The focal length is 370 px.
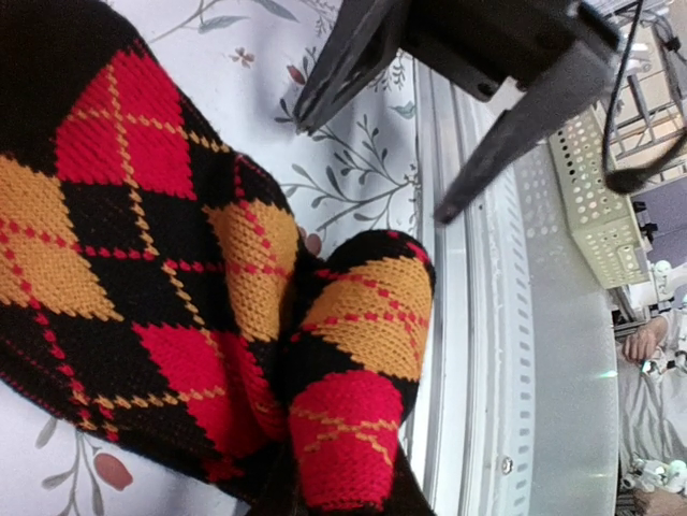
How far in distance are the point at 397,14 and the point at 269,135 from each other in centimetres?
7.1

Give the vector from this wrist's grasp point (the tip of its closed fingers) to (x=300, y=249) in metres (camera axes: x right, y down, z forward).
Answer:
(-0.011, -0.053, 0.005)

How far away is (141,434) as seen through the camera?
2.58 inches

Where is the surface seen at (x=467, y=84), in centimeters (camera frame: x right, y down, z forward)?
(5.8, -7.6, 14.7)

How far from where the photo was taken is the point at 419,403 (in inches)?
5.36

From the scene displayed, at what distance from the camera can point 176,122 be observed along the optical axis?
81 millimetres

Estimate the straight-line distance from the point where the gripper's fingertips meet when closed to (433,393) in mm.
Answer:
64

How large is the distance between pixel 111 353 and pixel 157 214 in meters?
0.033

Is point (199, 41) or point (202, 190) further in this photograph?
point (199, 41)

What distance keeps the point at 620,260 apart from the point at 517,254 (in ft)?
0.938

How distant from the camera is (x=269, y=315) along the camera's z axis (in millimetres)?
82

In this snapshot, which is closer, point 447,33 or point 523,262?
point 447,33

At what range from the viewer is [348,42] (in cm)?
10.0

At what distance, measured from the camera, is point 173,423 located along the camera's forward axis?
0.226 ft

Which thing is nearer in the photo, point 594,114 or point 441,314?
point 441,314

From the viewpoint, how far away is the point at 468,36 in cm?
12.7

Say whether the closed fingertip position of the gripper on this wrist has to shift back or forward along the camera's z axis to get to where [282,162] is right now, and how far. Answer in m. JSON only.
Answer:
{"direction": "forward", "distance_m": 0.030}

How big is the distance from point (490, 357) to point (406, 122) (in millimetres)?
134

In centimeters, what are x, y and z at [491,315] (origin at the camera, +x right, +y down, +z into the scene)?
(8.4, 3.5, 19.0)

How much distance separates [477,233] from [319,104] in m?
0.133

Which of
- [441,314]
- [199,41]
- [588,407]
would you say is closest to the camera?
[199,41]

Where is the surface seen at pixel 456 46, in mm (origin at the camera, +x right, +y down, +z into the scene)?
(50, -88, 135)

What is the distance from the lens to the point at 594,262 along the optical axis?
40.8 cm

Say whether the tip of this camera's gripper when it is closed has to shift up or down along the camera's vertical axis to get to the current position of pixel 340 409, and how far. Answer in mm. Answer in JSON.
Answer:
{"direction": "up", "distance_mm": 21}

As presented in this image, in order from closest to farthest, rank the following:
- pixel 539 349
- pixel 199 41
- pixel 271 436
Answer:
pixel 271 436
pixel 199 41
pixel 539 349

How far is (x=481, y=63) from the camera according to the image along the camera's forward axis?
0.441 feet

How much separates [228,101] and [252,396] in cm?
9.4
